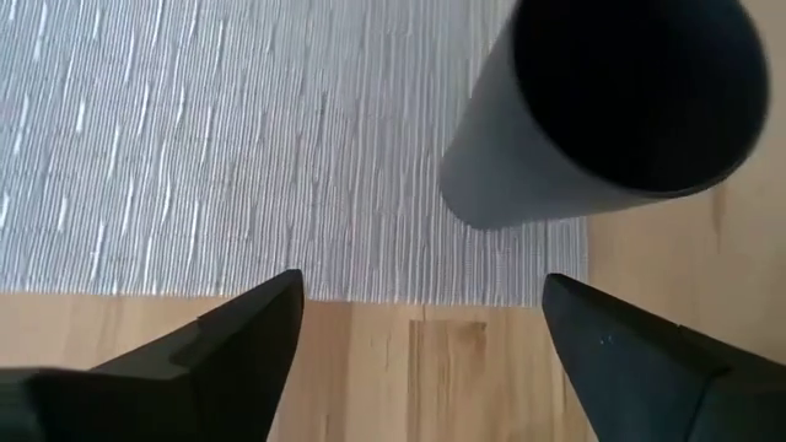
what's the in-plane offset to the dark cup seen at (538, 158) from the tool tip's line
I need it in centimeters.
right: 2.9, up: 3.5

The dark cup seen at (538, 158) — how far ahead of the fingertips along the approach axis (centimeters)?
1.3

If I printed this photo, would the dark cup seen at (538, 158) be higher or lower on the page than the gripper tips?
higher

